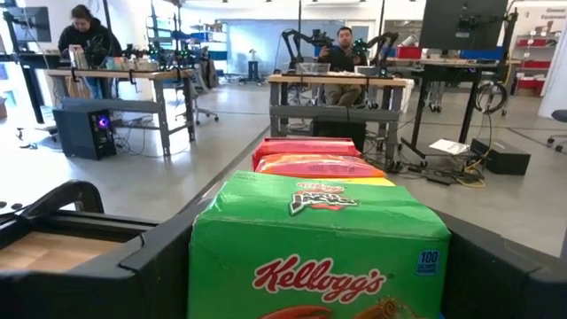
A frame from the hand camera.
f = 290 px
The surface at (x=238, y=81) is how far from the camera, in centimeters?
555.2 centimeters
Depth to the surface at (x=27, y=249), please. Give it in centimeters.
28.5 centimeters
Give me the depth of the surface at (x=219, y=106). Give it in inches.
198.3 inches
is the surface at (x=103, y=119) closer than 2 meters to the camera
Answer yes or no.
no
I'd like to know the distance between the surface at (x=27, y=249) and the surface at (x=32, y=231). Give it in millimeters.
32 millimeters
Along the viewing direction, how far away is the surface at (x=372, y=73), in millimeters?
2814 millimeters
